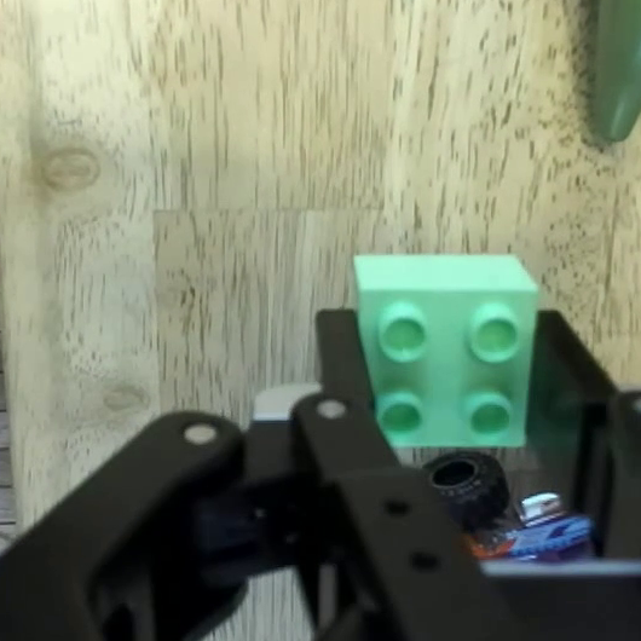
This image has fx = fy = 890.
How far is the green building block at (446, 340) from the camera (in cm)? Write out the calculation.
Actual size ≈ 3.6 cm
Edges: (446, 254), (446, 446)
Size in pixels = 446 - 254 = 192 px
Distance = focal length · actual size / size in pixels = 890 · 3.6 / 192 = 16.7 cm
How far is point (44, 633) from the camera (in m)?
0.085
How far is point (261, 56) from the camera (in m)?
0.237
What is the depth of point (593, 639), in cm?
8.7
